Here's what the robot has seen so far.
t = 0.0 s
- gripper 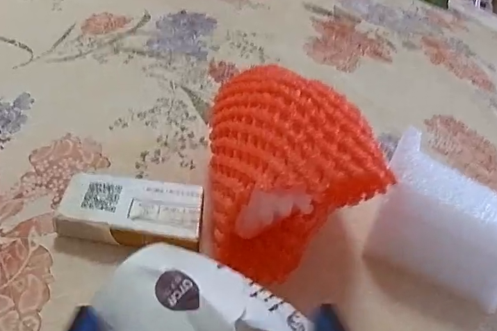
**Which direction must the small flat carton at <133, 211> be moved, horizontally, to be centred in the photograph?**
right

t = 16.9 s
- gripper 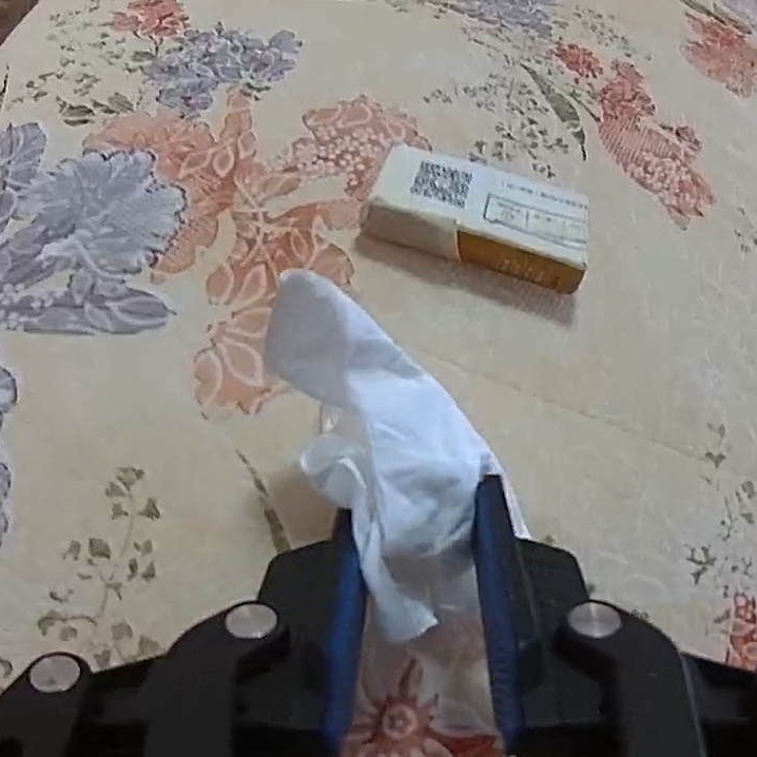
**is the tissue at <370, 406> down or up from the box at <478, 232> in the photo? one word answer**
down

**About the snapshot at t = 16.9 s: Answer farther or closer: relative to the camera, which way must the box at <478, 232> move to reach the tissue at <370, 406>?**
closer

